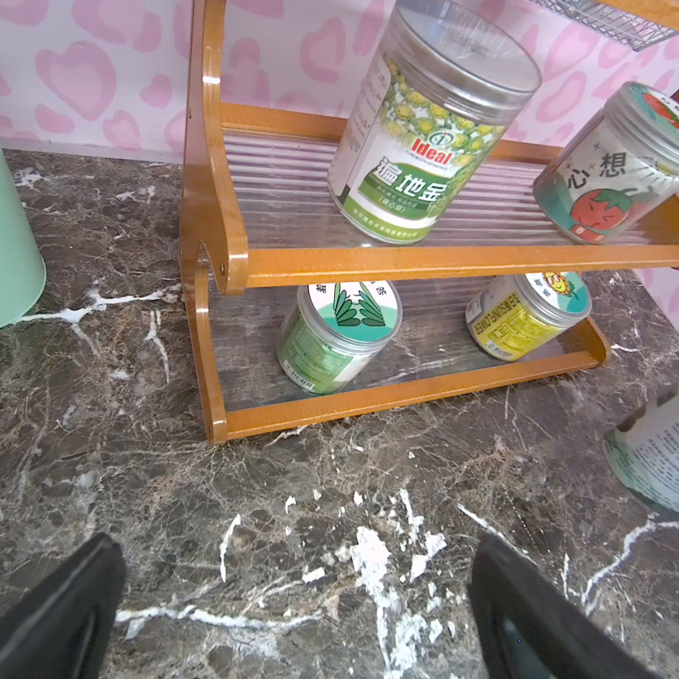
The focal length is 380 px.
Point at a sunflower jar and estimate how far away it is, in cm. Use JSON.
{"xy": [451, 83], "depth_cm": 17.6}
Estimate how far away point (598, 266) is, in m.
0.32
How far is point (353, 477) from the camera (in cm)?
33.3
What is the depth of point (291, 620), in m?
0.27
